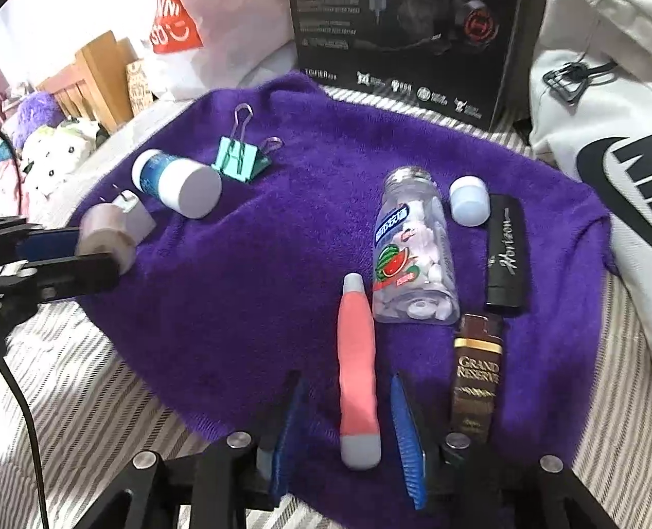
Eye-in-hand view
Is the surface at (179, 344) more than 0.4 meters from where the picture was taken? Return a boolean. false
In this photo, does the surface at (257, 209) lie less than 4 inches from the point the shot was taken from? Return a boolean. false
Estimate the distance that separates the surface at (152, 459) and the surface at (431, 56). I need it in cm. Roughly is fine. about 31 centimeters
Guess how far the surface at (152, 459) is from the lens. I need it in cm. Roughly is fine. about 6 centimeters
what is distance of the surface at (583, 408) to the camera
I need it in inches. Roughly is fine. about 3 inches
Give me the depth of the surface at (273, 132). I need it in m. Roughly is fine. about 0.25 meters
